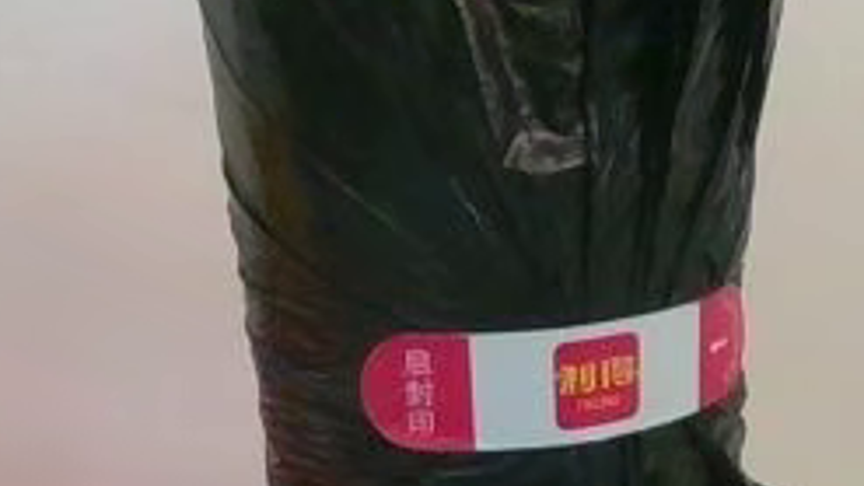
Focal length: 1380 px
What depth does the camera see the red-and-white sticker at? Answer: About 4.3in.
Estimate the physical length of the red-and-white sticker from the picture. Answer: About 1.3in.
